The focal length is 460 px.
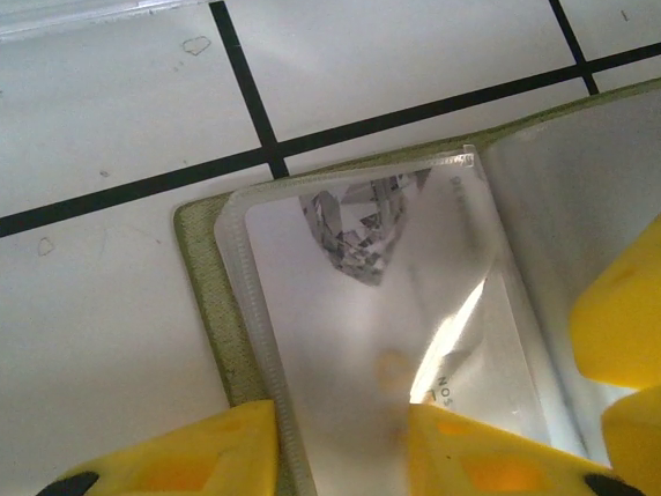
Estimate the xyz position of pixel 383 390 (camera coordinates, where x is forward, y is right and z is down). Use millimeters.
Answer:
(94, 11, 30)

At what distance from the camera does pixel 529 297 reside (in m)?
0.112

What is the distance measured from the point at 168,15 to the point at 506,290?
10.2cm

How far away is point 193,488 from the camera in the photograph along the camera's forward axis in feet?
0.237

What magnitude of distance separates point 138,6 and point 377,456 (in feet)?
0.372

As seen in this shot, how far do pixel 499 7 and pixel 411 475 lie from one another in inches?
5.02

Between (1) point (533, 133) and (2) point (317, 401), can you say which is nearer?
(2) point (317, 401)

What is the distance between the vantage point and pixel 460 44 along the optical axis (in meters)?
0.128

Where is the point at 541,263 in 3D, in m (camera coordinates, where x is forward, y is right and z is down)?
(0.115, 0.054, 0.004)

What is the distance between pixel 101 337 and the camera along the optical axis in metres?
0.091

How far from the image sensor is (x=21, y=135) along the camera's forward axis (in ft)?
0.311

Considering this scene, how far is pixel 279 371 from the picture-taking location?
0.092 metres

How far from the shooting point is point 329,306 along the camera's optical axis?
0.095 meters

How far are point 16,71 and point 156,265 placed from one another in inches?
2.00

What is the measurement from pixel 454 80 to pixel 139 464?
0.115 metres

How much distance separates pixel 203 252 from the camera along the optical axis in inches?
3.89

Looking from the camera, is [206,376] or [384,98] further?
[384,98]

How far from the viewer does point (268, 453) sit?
8.3cm

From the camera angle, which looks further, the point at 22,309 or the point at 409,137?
the point at 409,137

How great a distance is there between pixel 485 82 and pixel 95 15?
0.099 meters

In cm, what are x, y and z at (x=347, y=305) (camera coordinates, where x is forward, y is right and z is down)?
(9.6, 0.4, 1.2)
